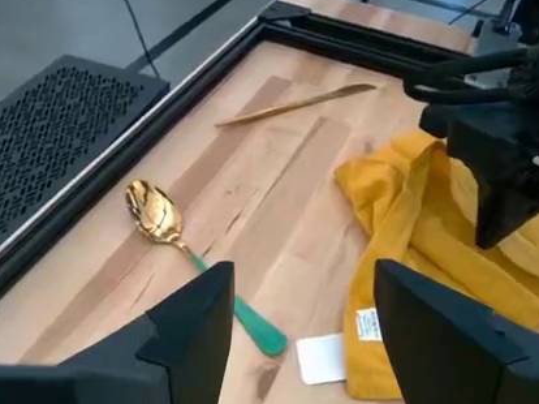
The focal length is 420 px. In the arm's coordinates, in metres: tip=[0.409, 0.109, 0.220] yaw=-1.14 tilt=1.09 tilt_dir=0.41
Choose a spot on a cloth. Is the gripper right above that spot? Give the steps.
Cloth: pixel (409, 187)
Going straight down, the gripper lands: below the image
Gap right in the image ≈ 0.123 m
Gap up in the image ≈ 0.214 m
Image right, in the arm's axes = (cos(yaw), sin(yaw)) = (cos(-1.14), sin(-1.14)) = (0.418, -0.909)
Image up, in the arm's axes = (-sin(yaw), cos(yaw)) = (0.909, 0.418)
Move = gap right × image right + gap up × image up = 0.123 × (0.418, -0.909) + 0.214 × (0.909, 0.418) = (0.246, -0.022) m
Target = tip + move = (0.409, 0.109) + (0.246, -0.022) = (0.655, 0.087) m
Length of the move = √(0.246² + (-0.022)²) = 0.247 m
Lined up (within 0.02 m)? 0.247 ≥ 0.02, so no
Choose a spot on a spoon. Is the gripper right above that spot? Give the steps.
Spoon: pixel (151, 206)
Going straight down, the gripper lands: below the image
Gap right in the image ≈ -0.110 m
Gap up in the image ≈ 0.198 m
Image right, in the arm's axes = (cos(yaw), sin(yaw)) = (cos(-1.14), sin(-1.14)) = (0.418, -0.909)
Image up, in the arm's axes = (-sin(yaw), cos(yaw)) = (0.909, 0.418)
Move = gap right × image right + gap up × image up = -0.110 × (0.418, -0.909) + 0.198 × (0.909, 0.418) = (0.134, 0.183) m
Target = tip + move = (0.409, 0.109) + (0.134, 0.183) = (0.543, 0.292) m
Length of the move = √(0.134² + 0.183²) = 0.227 m
Lined up (within 0.02 m)? 0.227 ≥ 0.02, so no
